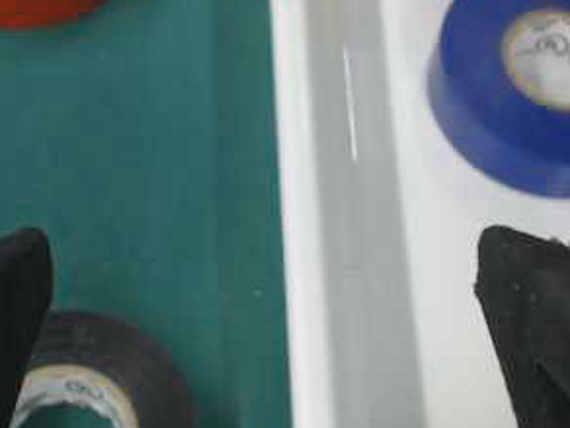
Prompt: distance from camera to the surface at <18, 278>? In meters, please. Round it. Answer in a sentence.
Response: Looking through the camera, the surface at <18, 278> is about 0.14 m away.

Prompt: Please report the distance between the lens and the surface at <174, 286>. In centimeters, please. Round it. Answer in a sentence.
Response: The distance from the camera to the surface at <174, 286> is 34 cm.

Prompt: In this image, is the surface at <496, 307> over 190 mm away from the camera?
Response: no

